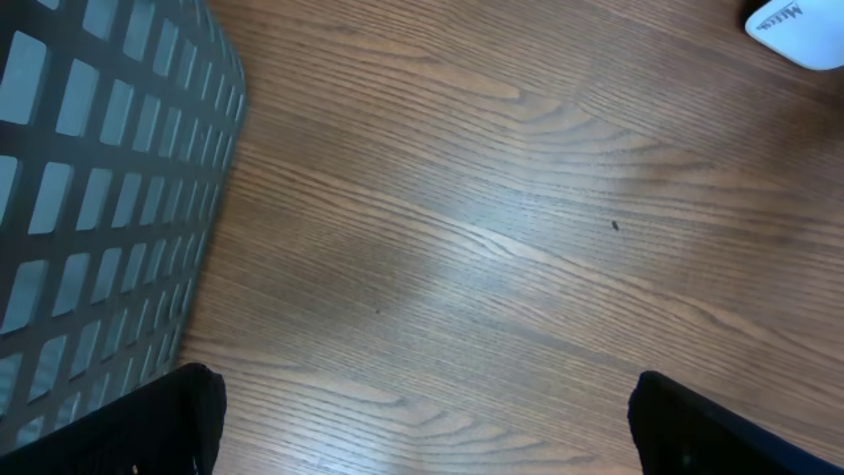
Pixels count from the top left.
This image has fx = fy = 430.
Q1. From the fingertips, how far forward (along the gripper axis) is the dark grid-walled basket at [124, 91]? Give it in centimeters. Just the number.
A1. 11.8

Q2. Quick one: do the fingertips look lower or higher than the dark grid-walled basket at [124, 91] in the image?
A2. lower

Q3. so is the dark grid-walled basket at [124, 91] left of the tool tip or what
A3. yep

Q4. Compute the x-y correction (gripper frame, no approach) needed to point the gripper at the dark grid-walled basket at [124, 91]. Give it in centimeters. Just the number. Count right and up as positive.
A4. [-12.6, 4.9]

